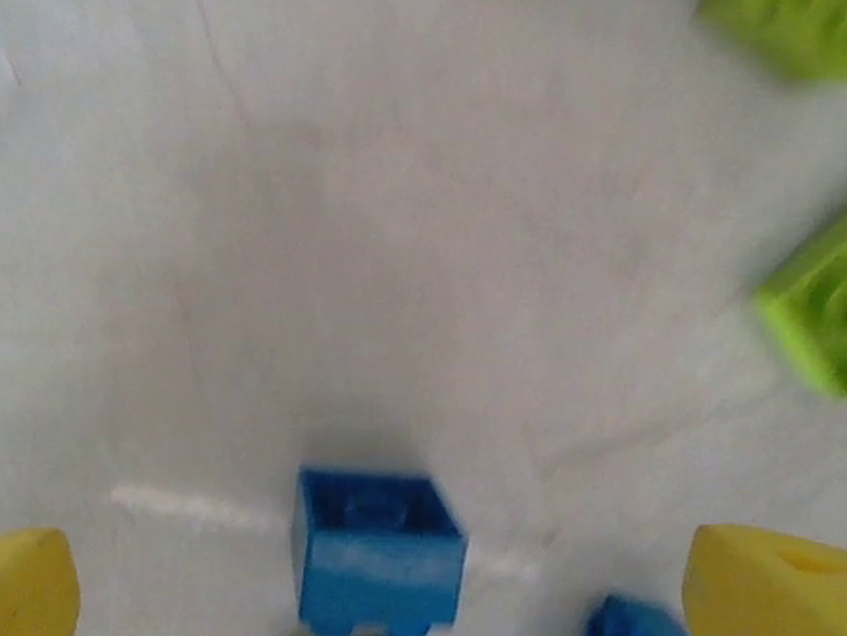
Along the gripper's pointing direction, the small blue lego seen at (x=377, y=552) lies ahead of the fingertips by 4.0 centimeters.
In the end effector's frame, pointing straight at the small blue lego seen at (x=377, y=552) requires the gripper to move down.
